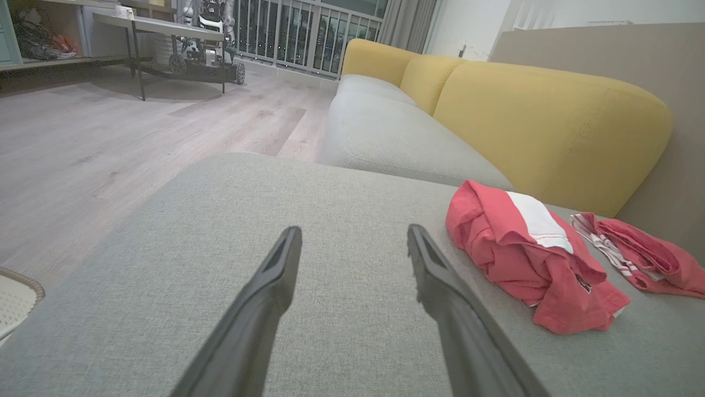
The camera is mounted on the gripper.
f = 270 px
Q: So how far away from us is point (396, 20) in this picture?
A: 333.2cm
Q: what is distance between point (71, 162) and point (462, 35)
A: 274.1cm
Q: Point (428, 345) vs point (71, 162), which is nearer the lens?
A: point (428, 345)
